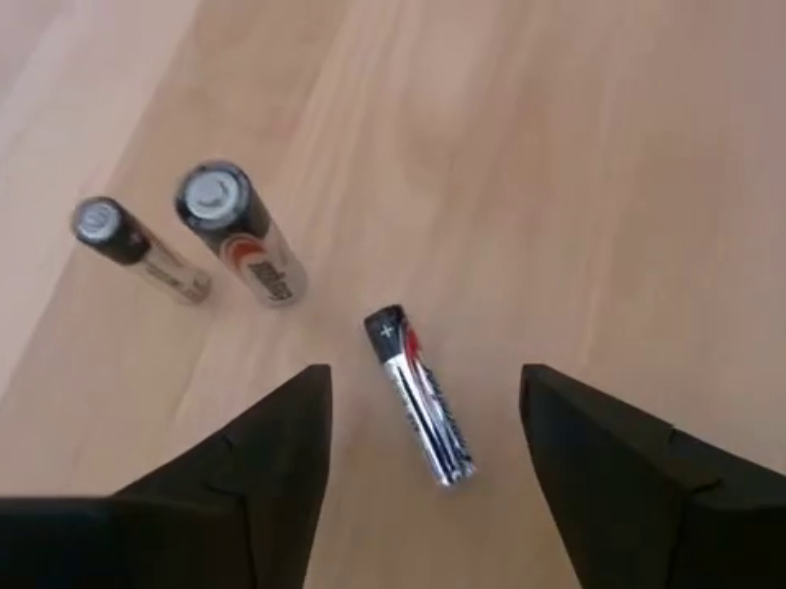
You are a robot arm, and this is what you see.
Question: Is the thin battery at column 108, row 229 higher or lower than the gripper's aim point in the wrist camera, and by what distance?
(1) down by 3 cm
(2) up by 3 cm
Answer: (2) up by 3 cm

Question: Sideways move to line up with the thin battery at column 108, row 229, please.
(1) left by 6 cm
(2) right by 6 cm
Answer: (1) left by 6 cm

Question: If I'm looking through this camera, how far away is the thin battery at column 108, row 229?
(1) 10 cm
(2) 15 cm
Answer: (1) 10 cm

